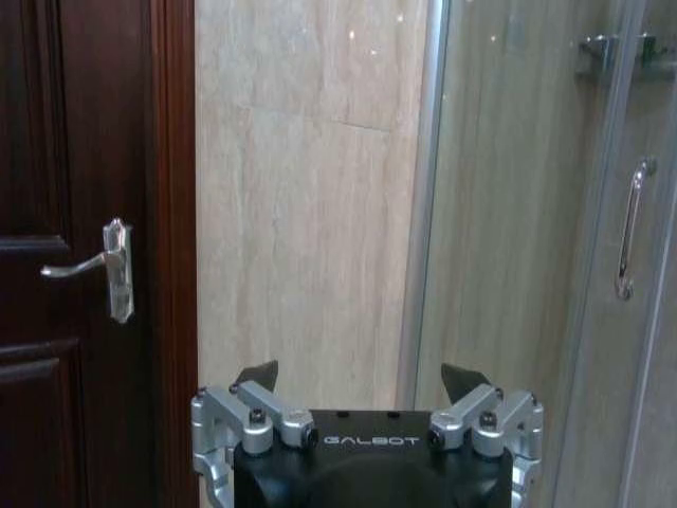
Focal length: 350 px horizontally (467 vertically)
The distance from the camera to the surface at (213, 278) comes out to 0.636m.
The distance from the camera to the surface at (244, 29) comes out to 0.606m.
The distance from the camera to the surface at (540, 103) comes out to 0.613m.
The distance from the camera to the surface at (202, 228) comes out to 0.616m.
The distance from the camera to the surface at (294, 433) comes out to 0.125m.
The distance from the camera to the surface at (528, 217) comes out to 0.633m.
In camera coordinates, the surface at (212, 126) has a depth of 0.601m.
